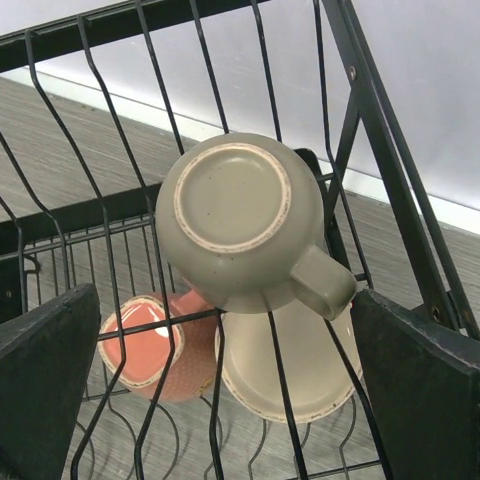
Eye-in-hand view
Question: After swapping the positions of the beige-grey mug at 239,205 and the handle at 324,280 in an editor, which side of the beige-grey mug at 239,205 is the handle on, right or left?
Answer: Left

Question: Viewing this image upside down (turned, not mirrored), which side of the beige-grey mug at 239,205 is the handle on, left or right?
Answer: Left

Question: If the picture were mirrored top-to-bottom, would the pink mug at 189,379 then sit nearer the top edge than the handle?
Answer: Yes

